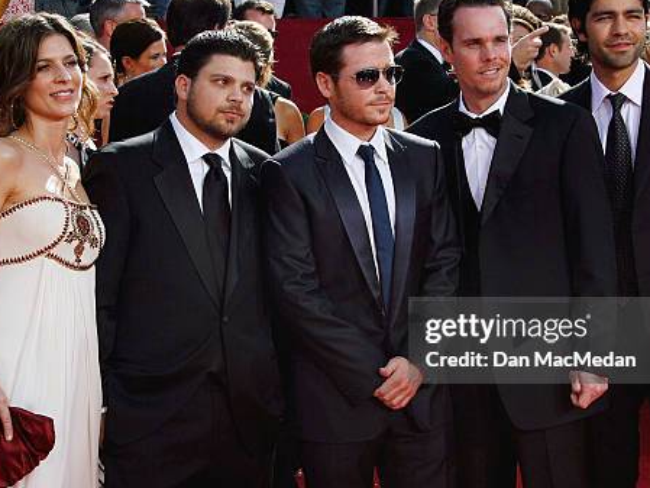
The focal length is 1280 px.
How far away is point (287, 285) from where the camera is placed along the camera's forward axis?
358 centimetres

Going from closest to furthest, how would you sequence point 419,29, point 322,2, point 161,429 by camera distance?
point 161,429 < point 419,29 < point 322,2

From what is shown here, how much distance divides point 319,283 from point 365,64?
655 millimetres

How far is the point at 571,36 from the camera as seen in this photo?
7667mm

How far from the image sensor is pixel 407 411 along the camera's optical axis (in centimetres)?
365

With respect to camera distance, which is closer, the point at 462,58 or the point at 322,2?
the point at 462,58

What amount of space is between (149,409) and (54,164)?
0.73m

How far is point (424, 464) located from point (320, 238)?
716mm

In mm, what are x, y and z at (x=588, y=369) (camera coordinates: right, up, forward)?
(781, -373, 3788)

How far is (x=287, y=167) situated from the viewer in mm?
3693

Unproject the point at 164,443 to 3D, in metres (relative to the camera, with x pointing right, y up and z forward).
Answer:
(-0.45, -0.56, 3.58)

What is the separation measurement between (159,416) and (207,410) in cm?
13

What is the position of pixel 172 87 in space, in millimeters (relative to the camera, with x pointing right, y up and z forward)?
(-557, 573, 4683)

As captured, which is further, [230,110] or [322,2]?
[322,2]

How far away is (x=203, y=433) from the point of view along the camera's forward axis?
11.8 ft

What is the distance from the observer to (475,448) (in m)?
3.92

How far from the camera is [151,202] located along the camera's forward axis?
361 centimetres

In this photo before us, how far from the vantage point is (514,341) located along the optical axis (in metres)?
3.84

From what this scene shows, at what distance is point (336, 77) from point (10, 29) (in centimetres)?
94

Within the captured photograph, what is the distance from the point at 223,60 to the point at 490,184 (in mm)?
868

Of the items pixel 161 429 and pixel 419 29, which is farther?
pixel 419 29

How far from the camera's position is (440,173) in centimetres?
382

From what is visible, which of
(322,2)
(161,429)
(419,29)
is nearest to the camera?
(161,429)
